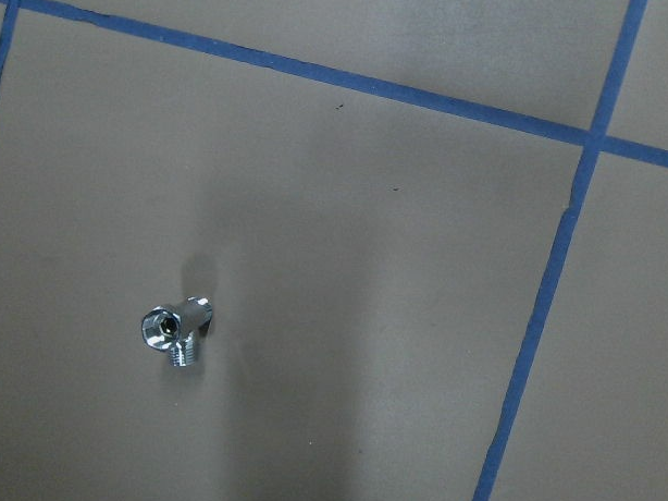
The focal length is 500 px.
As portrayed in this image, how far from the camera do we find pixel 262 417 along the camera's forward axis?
34.8 centimetres

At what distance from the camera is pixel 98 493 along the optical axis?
0.366m

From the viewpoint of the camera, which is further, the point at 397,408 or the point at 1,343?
the point at 1,343

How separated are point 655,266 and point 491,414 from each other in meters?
0.139

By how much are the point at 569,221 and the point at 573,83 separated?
0.085 meters

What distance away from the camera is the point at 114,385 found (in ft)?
1.180

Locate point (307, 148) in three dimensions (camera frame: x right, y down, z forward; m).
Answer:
(-0.018, -0.067, 0.333)

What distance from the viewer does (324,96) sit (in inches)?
12.97

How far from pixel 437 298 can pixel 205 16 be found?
24.3cm

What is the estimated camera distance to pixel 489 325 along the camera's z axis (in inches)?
12.83

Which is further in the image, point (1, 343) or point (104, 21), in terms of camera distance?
point (1, 343)

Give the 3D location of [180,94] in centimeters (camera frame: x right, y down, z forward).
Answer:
(-10.4, -10.6, 34.1)

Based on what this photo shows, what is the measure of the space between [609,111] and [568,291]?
114 mm

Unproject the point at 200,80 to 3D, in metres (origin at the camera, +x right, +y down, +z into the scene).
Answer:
(-0.090, -0.115, 0.339)

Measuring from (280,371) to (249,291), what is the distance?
0.194 feet

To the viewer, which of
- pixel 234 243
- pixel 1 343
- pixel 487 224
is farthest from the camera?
pixel 1 343

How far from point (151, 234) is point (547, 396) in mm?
286

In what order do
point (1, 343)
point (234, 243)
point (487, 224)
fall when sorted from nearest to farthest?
point (487, 224) < point (234, 243) < point (1, 343)

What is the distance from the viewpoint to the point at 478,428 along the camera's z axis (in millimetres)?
331

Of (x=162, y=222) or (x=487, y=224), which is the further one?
(x=162, y=222)

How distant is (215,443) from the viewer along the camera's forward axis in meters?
0.354

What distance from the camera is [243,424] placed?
35.0 centimetres

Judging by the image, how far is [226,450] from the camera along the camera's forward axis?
35.3 cm
